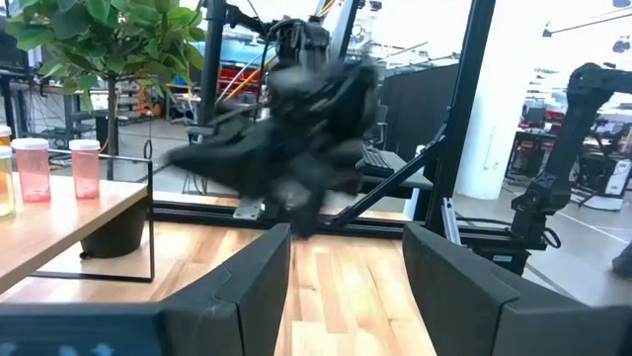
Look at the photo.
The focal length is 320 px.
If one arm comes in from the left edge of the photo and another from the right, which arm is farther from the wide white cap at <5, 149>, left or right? right
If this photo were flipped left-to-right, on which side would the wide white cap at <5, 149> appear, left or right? right
